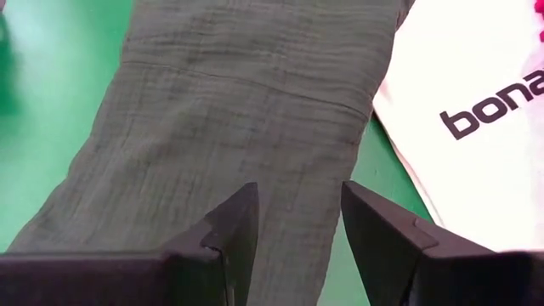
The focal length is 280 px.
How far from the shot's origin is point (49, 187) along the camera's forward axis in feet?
0.704

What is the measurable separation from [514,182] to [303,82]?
19.6cm

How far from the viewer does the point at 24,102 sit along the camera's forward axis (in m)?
0.230

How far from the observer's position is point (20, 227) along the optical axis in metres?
0.207

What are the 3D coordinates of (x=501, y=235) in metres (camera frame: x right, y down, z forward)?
(0.184, 0.065, 0.217)

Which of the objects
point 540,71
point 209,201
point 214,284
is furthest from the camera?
point 540,71

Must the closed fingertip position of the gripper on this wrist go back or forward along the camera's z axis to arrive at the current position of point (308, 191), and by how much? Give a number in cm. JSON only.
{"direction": "forward", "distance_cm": 8.4}

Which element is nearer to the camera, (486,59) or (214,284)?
(214,284)

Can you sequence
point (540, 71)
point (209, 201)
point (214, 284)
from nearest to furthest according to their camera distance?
1. point (214, 284)
2. point (209, 201)
3. point (540, 71)

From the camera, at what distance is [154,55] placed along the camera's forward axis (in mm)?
218

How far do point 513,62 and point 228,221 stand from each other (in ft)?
1.038

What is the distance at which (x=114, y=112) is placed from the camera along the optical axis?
21.1 centimetres

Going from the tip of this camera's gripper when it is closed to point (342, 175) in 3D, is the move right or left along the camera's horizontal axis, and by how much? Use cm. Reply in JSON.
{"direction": "right", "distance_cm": 4.0}

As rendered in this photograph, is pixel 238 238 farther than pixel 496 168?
No

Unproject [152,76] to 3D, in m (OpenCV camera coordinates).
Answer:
(-0.094, -0.061, 0.215)

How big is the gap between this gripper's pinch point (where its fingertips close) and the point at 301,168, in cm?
8.9

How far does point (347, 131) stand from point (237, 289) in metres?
0.151

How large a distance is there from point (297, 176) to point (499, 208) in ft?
0.565

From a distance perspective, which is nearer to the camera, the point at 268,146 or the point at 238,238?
the point at 238,238

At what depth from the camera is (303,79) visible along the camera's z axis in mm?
216

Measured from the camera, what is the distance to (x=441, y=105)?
243mm

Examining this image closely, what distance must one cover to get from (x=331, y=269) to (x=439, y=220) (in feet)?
0.317

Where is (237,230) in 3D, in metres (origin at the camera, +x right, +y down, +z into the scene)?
(-0.009, 0.021, 0.074)

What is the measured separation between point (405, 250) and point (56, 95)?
0.283 meters

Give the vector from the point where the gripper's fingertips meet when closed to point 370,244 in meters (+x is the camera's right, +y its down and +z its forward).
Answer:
(0.019, 0.009, -0.027)

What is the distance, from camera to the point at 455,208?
22.2cm

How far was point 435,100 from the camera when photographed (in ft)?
0.798
